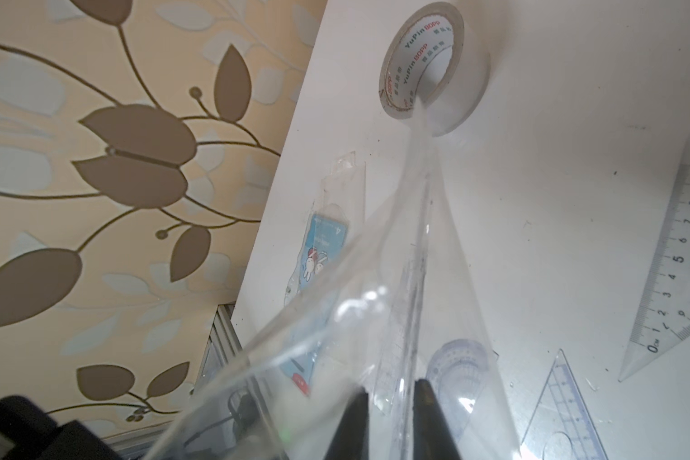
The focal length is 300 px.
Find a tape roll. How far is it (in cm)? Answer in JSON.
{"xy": [435, 63], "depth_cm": 31.5}
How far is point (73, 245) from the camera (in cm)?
46.7
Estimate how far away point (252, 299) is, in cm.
54.9
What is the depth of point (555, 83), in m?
0.228
